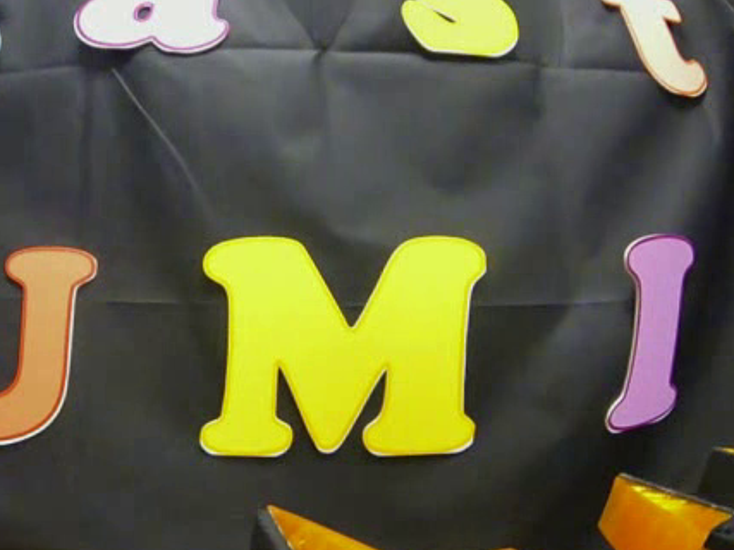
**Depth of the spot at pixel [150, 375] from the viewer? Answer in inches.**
approx. 23.2 inches

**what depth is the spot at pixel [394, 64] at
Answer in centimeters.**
approx. 69.2 centimeters

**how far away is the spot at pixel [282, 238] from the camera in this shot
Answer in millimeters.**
approx. 626 millimeters

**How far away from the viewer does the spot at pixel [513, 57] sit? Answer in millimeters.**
approx. 720 millimeters

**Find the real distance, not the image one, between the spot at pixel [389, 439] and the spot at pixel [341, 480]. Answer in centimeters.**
approx. 7.8 centimeters

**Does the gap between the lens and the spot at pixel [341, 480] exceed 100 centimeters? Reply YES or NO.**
NO

